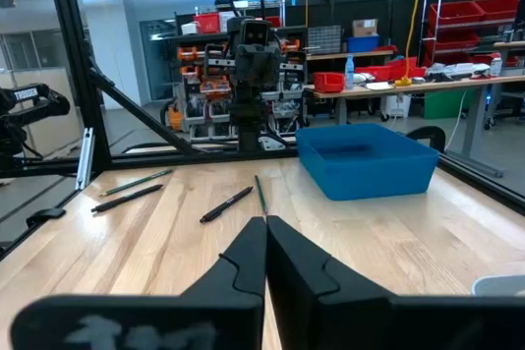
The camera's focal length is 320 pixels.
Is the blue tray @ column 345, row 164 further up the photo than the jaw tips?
Yes.
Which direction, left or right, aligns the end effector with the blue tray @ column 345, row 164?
Relative to my fingers, the blue tray @ column 345, row 164 is on my right.
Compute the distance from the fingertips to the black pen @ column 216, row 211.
The gap from the gripper tips to the black pen @ column 216, row 211 is around 0.401m.
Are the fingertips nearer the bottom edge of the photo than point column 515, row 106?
Yes.
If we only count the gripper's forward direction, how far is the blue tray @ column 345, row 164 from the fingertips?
Looking down the gripper's axis, the fingertips are behind the blue tray @ column 345, row 164 by 0.371m.
